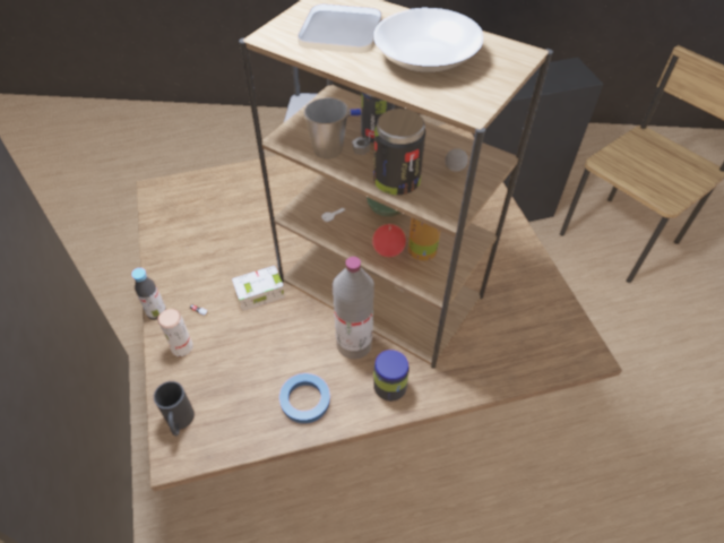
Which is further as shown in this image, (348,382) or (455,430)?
(455,430)

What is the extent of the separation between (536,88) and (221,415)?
938mm

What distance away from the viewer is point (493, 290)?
1.538m

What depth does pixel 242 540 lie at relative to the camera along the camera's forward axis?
2028 mm

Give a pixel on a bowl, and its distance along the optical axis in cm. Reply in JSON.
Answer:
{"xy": [428, 39], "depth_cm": 100.8}

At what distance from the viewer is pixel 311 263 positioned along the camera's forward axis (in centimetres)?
157.6

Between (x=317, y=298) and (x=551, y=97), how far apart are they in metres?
1.474

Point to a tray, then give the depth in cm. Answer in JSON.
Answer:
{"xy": [339, 28], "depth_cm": 103.5}

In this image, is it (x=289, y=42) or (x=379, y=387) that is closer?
(x=289, y=42)

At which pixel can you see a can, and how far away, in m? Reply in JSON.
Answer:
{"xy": [175, 333], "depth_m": 1.323}

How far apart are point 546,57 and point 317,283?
79.1cm

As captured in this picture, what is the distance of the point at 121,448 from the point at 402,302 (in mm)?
1289

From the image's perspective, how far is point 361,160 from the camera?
3.802 ft

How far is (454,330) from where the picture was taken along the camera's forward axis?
1.443 m

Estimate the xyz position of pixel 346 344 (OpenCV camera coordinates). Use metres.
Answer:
(-0.036, 0.170, 1.357)

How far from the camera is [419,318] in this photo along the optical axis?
1465mm

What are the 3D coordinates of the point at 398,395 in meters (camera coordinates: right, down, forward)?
(0.082, 0.278, 1.314)

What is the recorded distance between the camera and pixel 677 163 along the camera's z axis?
2.591m

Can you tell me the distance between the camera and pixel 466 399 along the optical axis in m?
1.340

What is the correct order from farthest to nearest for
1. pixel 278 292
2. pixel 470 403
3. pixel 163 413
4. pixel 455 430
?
pixel 455 430, pixel 278 292, pixel 470 403, pixel 163 413
